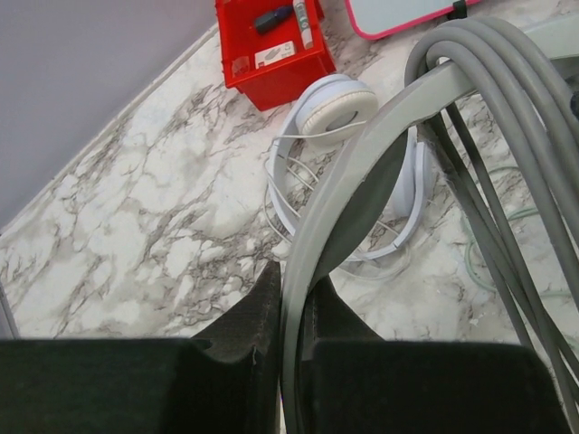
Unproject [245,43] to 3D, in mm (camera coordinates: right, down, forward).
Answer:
(-58, -231, 529)

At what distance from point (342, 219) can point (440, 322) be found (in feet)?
1.064

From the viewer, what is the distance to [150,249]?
20.90 inches

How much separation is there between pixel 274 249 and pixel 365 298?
0.122 metres

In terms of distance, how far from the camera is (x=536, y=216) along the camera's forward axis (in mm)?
369

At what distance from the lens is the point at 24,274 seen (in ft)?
1.980

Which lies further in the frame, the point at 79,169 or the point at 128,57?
the point at 79,169

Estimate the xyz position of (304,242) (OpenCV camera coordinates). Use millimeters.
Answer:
(4, 7, 101)

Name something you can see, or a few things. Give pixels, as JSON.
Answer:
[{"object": "thin grey cable", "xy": [510, 117]}]

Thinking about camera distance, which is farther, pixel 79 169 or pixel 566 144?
pixel 79 169

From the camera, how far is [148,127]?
0.593m

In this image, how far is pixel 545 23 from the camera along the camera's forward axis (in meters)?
0.093

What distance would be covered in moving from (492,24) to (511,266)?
0.270 feet

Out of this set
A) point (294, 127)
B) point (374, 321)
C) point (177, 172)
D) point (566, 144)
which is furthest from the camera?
point (177, 172)

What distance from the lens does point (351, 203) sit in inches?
4.01

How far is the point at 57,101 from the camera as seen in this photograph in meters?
0.568

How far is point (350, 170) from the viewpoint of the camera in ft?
0.317

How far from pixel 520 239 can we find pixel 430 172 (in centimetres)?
11.1
